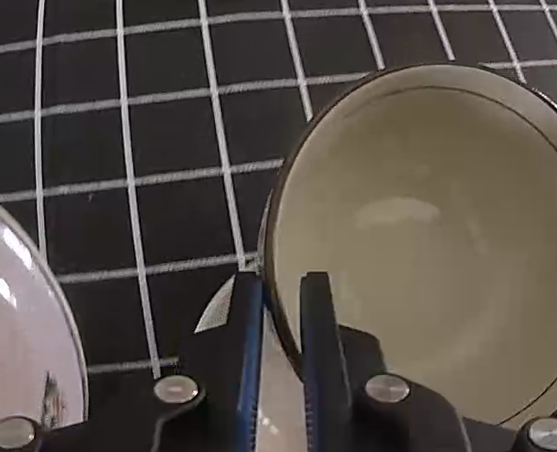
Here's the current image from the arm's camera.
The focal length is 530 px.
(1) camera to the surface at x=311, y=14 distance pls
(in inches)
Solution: 12.3 inches
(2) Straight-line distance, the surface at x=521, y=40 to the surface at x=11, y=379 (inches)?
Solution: 14.9 inches
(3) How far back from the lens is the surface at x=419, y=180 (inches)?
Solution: 6.2 inches
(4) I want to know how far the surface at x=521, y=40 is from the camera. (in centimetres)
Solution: 33.4 centimetres
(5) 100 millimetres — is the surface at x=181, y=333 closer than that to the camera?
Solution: nope
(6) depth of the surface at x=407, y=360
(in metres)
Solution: 0.155 metres
